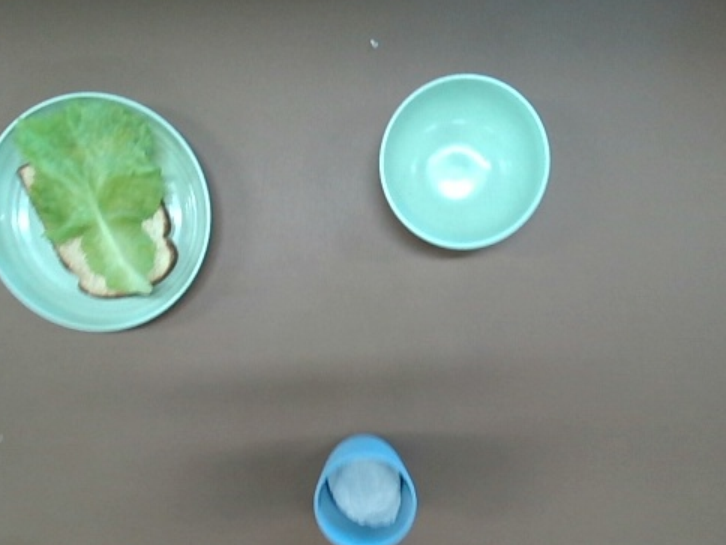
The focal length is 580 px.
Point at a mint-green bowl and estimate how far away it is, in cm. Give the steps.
Pixel: (464, 158)
Endpoints: (465, 74), (465, 248)
Size in pixels = 248 - 74 = 174 px
Real size ≈ 13.6 cm
Depth = focal length * real size / size in pixels = 580 * 13.6 / 174 = 45.3 cm
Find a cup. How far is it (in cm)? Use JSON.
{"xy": [350, 535], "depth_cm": 47.3}
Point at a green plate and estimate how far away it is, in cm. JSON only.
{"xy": [23, 257], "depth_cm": 51.2}
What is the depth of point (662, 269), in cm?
52.2
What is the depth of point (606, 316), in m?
0.527
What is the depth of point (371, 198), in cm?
51.6
